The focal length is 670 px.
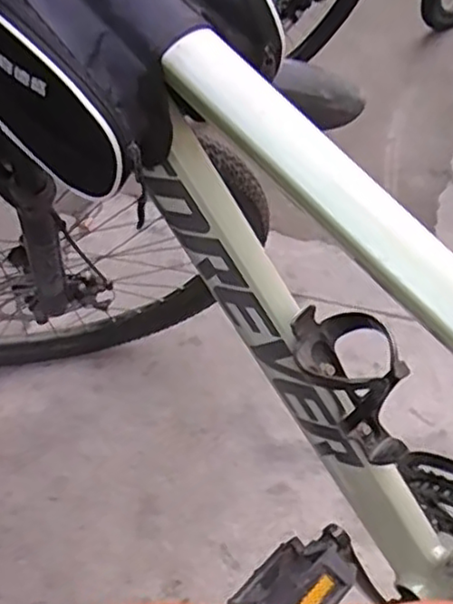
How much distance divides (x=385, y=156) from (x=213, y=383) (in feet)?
2.582

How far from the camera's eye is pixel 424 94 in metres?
1.821

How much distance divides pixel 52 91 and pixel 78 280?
0.464 meters

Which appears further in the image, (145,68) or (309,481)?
(309,481)

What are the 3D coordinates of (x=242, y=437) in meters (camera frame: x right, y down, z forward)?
(0.026, 0.226, 1.108)

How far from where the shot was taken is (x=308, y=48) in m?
1.804

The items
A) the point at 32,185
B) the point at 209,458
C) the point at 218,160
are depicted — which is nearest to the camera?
the point at 32,185

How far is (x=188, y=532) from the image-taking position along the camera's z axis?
0.987 meters

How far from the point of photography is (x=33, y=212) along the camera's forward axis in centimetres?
64.9

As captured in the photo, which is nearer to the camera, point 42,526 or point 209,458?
point 42,526

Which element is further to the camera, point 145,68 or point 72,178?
point 72,178

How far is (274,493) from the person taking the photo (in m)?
1.041

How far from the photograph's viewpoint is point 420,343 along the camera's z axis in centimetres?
124.1

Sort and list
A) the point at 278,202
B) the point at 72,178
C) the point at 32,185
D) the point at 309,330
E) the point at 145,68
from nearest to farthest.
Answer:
the point at 145,68 < the point at 72,178 < the point at 309,330 < the point at 32,185 < the point at 278,202

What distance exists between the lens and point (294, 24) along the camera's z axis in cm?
153.7

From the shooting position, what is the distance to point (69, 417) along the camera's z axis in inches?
44.20

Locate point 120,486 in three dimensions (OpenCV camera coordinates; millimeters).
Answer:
(-169, 293, 1047)

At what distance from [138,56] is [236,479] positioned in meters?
0.781

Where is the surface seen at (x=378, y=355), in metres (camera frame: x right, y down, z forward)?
(0.276, 0.098, 1.234)

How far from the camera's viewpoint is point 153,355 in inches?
47.66

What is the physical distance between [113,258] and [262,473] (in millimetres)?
420

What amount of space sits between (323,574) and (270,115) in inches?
12.07

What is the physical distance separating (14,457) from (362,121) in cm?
118.6
